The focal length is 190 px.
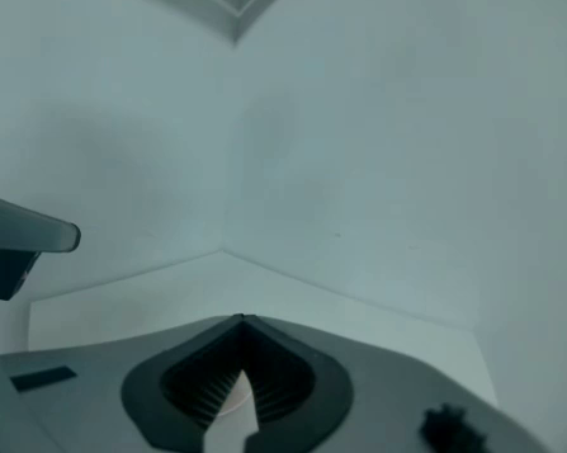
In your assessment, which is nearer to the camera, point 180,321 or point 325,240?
point 180,321

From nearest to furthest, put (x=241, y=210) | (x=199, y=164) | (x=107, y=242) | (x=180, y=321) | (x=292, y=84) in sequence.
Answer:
1. (x=180, y=321)
2. (x=107, y=242)
3. (x=292, y=84)
4. (x=199, y=164)
5. (x=241, y=210)

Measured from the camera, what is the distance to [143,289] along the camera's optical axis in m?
0.362

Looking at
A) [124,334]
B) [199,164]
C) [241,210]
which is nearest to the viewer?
[124,334]

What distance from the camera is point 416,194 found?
1.251ft

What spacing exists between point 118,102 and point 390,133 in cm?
63.9

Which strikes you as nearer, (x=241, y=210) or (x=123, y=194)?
(x=123, y=194)

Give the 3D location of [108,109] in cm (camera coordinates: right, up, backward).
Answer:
(-39.5, 27.6, -28.5)

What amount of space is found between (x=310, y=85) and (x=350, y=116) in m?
0.147

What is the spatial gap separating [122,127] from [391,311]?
2.582 feet

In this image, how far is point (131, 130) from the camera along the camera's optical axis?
1.135ft

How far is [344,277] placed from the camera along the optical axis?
18.94 inches

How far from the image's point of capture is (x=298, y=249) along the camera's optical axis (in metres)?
0.536

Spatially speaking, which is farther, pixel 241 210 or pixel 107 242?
pixel 241 210

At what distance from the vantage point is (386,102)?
0.376 metres

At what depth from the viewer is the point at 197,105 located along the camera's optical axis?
1.615 ft

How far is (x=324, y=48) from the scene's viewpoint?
1.352 feet

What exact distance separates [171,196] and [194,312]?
33.5 cm

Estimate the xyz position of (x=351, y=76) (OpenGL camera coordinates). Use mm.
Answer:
(184, 362, -398)

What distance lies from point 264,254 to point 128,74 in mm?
638

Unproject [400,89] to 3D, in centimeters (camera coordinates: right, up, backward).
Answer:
(27.5, 29.8, -35.5)

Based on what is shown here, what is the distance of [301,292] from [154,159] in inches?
20.61

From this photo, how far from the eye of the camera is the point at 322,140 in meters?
0.464
